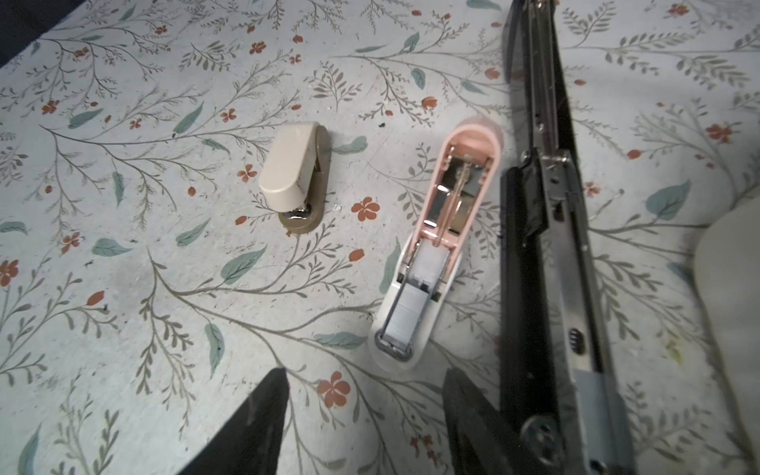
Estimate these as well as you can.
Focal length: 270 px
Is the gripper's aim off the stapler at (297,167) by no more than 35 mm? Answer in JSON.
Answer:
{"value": false}
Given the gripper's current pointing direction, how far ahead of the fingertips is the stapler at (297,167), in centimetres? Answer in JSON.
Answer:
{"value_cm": 8.0}
